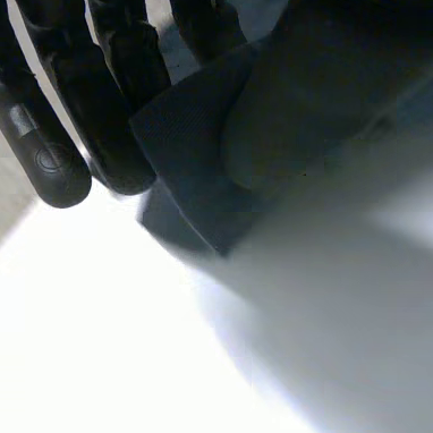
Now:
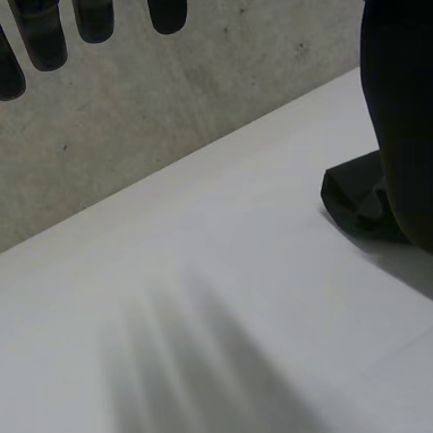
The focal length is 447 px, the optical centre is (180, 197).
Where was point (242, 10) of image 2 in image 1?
out of view
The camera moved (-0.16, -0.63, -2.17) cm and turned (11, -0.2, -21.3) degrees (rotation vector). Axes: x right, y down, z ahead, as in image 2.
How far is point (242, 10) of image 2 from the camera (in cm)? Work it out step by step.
In image 1: out of view, so can't triangulate
Depth by eye ≈ 70.1 cm
